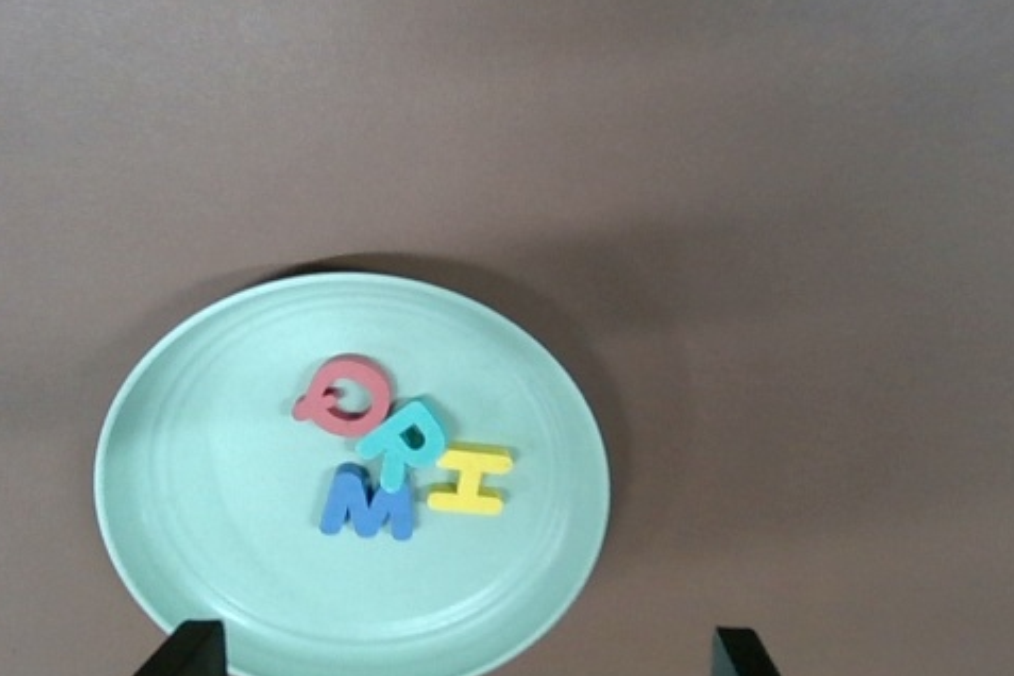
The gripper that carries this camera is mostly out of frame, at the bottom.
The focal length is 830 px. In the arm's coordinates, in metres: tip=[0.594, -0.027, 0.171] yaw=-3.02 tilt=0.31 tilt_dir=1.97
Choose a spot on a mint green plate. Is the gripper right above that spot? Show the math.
Mint green plate: pixel (211, 481)
Where the gripper would land: (456, 351)
Error right in the picture ≈ -0.104 m
Error up in the picture ≈ -0.053 m
Picture right, in the arm's axes = (cos(yaw), sin(yaw)) = (cos(-3.02), sin(-3.02)) = (-0.993, -0.121)
Picture up, in the arm's axes = (-sin(yaw), cos(yaw)) = (0.121, -0.993)
Move = error right * picture right + error up * picture up = -0.104 * (-0.993, -0.121) + (-0.053) * (0.121, -0.993) = (0.097, 0.065) m
Target = tip + move = (0.594, -0.027) + (0.097, 0.065) = (0.691, 0.038) m
Distance to move = sqrt(0.097^2 + 0.065^2) = 0.117 m
Lined up (within 0.02 m)? 0.117 >= 0.02, so no
